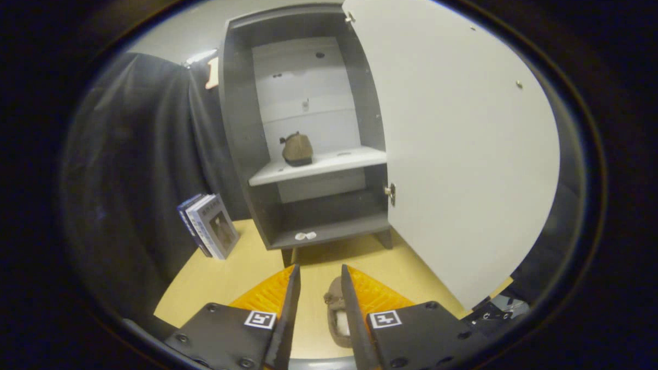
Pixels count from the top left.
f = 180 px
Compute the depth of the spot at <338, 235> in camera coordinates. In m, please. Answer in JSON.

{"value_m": 0.469}

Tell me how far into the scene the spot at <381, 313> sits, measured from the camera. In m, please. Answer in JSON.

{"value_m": 0.059}

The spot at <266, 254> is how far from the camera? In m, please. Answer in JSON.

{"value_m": 0.592}

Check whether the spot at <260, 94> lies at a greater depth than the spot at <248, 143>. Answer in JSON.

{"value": true}

